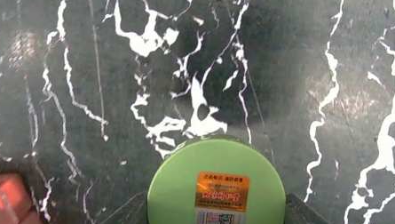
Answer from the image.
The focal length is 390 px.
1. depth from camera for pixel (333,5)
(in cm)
17.3 cm
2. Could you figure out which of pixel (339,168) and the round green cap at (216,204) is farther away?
pixel (339,168)
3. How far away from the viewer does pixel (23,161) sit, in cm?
23.5 cm
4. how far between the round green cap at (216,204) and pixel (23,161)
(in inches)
6.0 in
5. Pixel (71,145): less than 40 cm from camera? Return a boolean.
true
